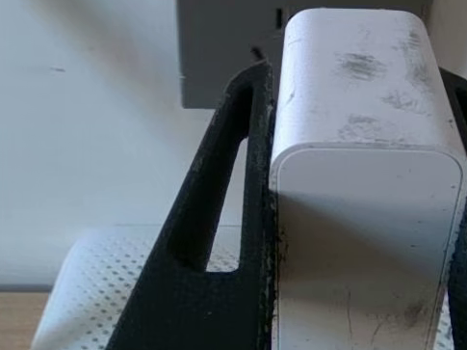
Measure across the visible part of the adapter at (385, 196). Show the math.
Actual size ~ 2.9 cm
Edge pixels: (275, 192), (465, 199)
Size in the image = sqrt((465 - 275)**2 + (199 - 192)**2) = 190 px
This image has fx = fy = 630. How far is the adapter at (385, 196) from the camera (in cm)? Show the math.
Depth = focal length * actual size / size in the image = 630 * 2.9 / 190 = 9.6 cm
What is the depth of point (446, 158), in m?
0.090
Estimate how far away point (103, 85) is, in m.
0.232
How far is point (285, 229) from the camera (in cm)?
9.7
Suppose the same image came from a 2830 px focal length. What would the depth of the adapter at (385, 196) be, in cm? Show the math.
Depth = focal length * actual size / size in the image = 2830 * 2.9 / 190 = 43.2 cm
